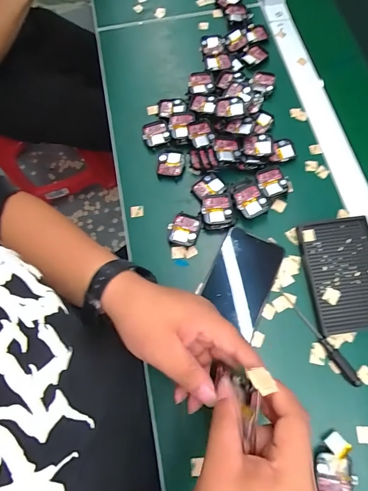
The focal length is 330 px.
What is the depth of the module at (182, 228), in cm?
43.0
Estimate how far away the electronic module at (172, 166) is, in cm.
46.7
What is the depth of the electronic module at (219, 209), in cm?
43.4
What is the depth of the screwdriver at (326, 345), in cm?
38.4
